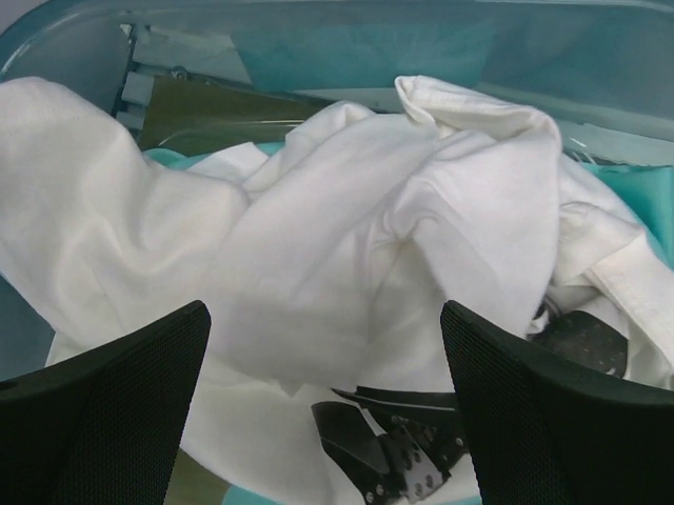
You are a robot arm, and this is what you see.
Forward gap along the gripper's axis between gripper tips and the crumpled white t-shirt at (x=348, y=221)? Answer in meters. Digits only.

0.038

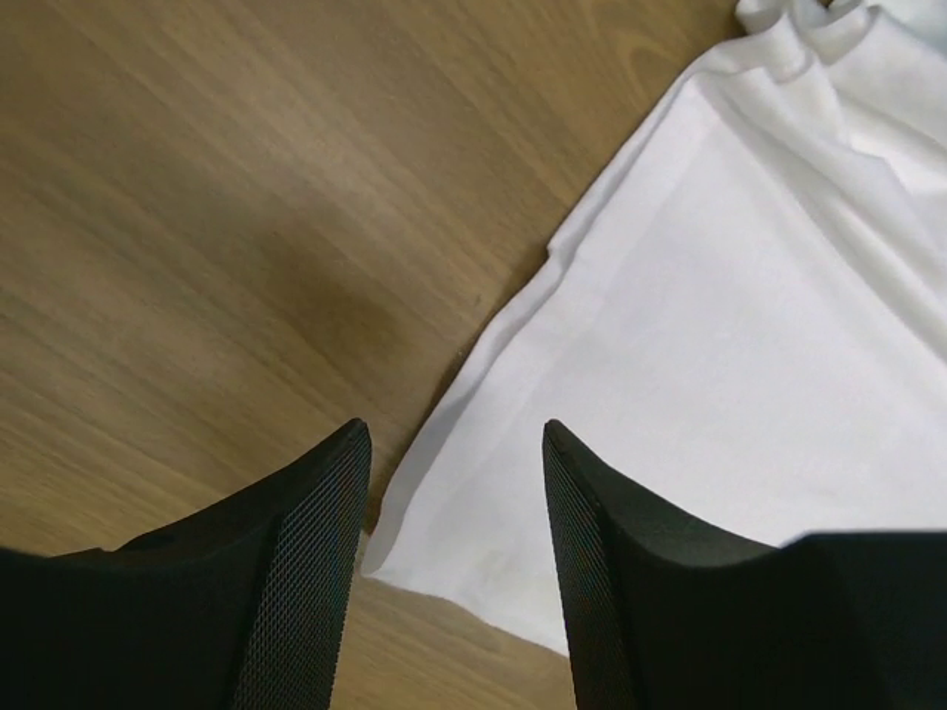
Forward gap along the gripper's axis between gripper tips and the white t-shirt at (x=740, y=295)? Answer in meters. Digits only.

0.095

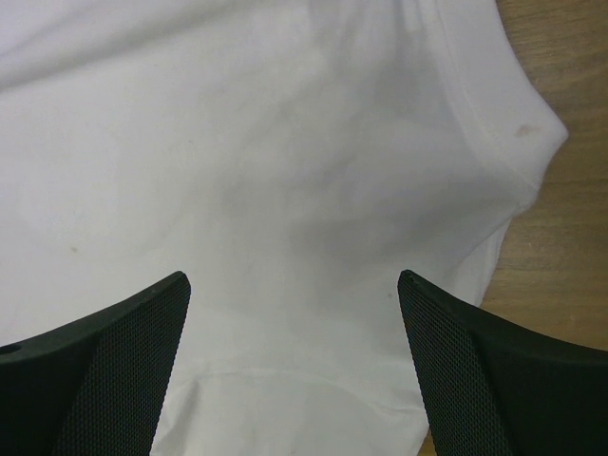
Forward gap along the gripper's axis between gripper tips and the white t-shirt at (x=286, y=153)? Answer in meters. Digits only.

0.078

